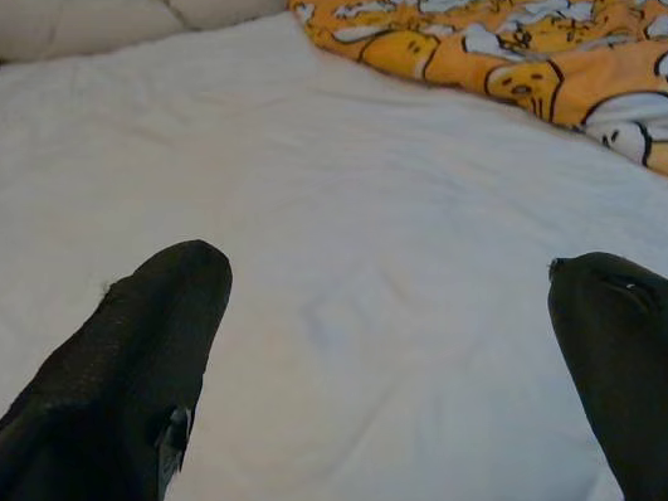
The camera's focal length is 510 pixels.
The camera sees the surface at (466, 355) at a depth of 35.0 centimetres.
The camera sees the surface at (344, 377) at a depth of 34.9 centimetres.
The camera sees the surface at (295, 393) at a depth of 34.4 centimetres.
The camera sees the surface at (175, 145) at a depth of 67.0 centimetres.
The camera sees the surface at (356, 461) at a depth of 31.2 centimetres.
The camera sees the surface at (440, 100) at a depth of 66.8 centimetres.
